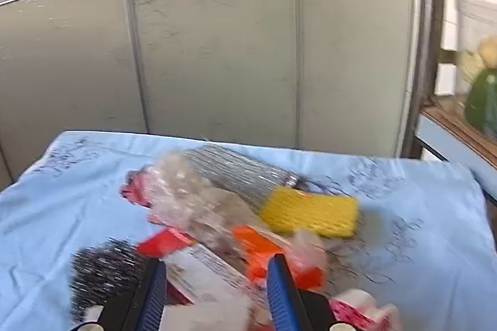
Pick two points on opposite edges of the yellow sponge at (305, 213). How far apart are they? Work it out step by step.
Physical size ≈ 8.0 cm
Endpoints: (260, 207), (358, 222)
Size in pixels = √((358 − 260)² + (222 − 207)²) = 99 px
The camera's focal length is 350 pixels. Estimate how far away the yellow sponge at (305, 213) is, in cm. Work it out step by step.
Distance from the camera = focal length × physical size ÷ size in pixels = 350 × 8.0 ÷ 99 = 28.3 cm
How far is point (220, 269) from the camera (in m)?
0.235
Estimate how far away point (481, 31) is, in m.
0.293
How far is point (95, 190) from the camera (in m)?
0.364
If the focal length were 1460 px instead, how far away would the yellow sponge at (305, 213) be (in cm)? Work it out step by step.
Distance from the camera = focal length × physical size ÷ size in pixels = 1460 × 8.0 ÷ 99 = 118.0 cm
